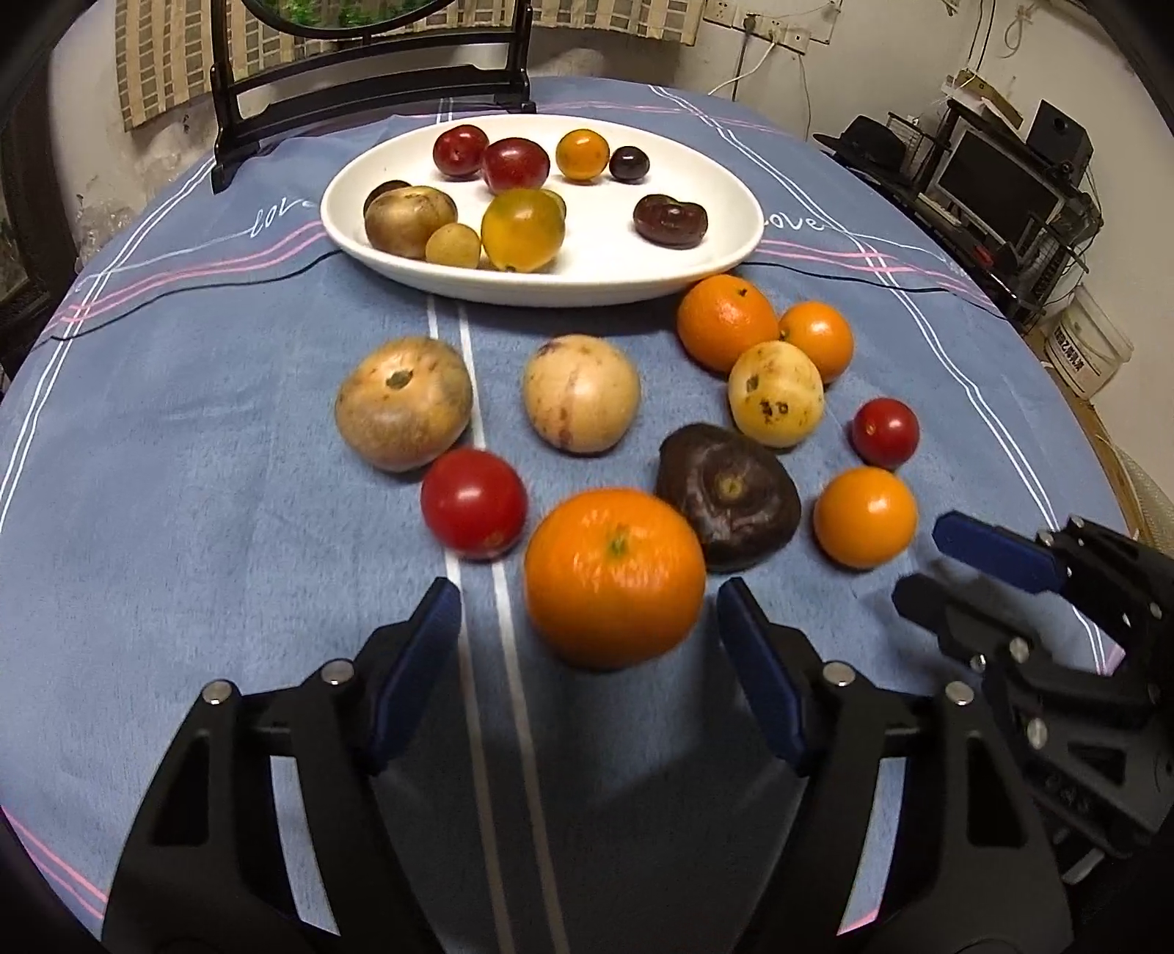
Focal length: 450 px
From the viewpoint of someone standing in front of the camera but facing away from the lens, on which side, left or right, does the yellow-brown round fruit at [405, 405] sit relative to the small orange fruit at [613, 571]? left
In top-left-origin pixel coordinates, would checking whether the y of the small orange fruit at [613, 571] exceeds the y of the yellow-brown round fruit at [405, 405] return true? yes
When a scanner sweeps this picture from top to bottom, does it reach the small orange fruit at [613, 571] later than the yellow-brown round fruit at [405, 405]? yes
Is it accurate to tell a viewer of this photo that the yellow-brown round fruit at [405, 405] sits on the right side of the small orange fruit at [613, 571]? no
